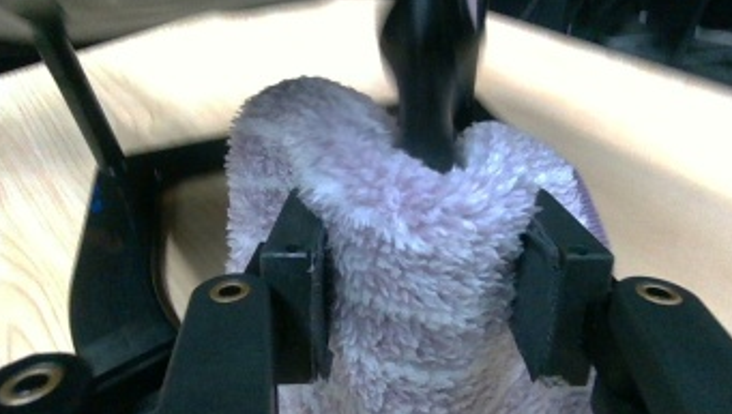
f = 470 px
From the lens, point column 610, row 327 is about 6.9 cm away.
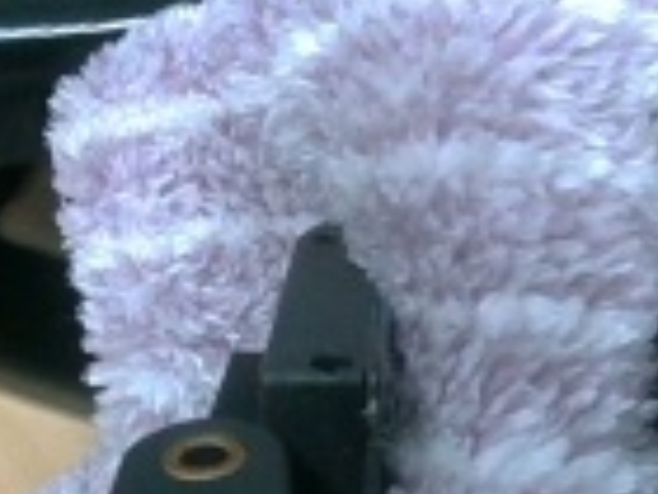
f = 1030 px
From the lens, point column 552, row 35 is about 8.9 cm away.
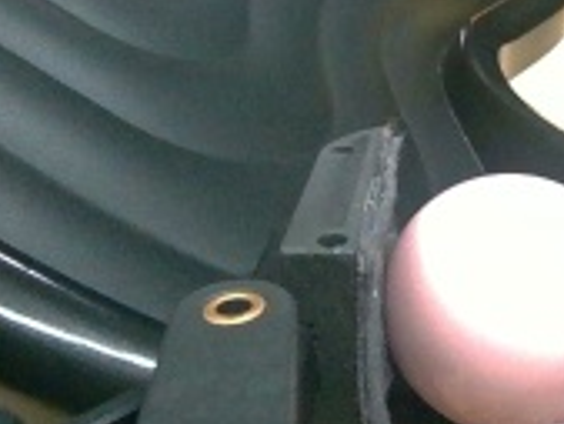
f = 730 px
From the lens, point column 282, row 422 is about 6.0 cm away.
